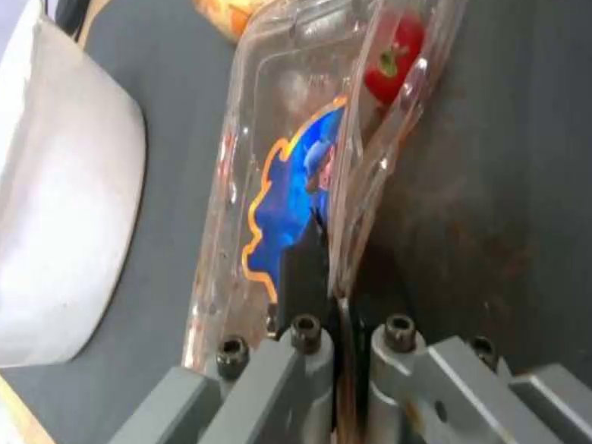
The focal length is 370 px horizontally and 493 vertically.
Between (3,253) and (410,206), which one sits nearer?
(410,206)

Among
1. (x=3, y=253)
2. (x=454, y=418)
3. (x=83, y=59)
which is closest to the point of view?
(x=454, y=418)

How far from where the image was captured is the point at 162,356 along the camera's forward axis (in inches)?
8.44

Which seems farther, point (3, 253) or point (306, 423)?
point (3, 253)

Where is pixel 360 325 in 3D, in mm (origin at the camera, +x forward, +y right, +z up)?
(99, 17, -21)

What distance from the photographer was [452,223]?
0.401 feet

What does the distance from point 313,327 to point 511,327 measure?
58 mm

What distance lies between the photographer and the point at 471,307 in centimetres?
11.2

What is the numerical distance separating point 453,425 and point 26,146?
0.25 meters

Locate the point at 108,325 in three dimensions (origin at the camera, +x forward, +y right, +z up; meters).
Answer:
(0.268, -0.138, -0.057)

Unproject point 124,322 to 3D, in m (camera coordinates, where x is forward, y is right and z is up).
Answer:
(0.254, -0.119, -0.053)

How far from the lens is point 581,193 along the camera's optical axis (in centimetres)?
9.8

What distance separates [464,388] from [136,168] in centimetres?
27.0

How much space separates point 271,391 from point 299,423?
17mm

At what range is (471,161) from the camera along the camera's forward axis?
12.2 cm

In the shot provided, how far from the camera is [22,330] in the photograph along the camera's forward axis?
0.820 ft

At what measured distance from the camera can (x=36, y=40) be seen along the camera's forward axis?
24.0 cm

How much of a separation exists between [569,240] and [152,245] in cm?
23.6

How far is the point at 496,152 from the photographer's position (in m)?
0.12

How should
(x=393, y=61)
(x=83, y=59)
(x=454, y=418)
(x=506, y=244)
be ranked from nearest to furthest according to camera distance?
1. (x=454, y=418)
2. (x=506, y=244)
3. (x=393, y=61)
4. (x=83, y=59)

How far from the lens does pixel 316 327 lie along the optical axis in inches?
3.64

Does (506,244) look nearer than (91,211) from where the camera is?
Yes

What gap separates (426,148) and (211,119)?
15.3 cm
